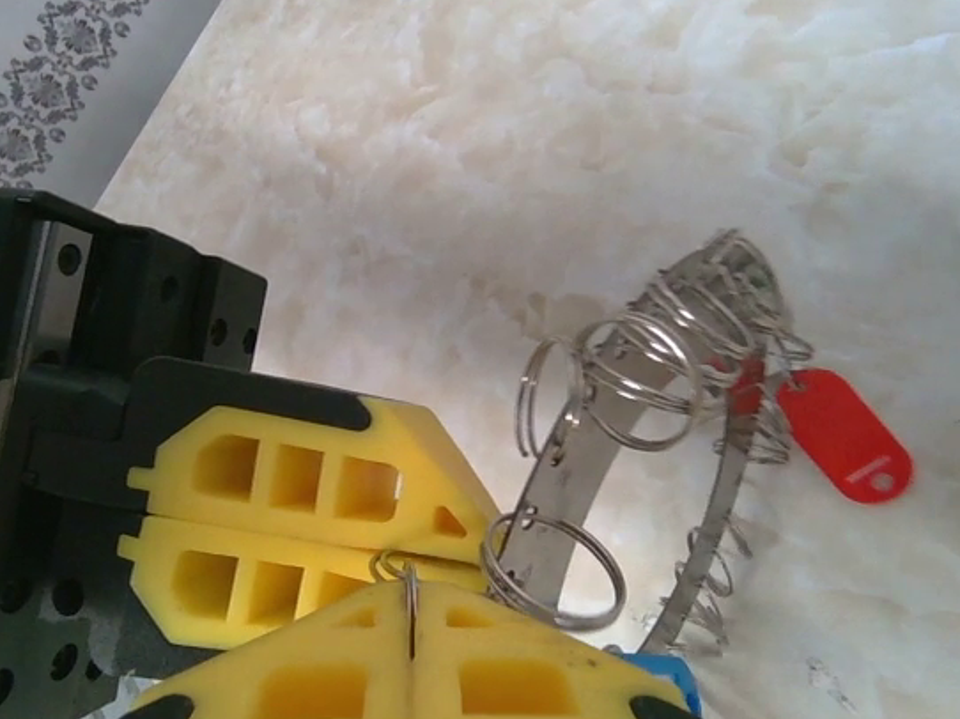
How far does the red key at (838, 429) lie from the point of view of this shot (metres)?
0.226 m
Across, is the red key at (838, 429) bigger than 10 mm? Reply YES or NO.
YES
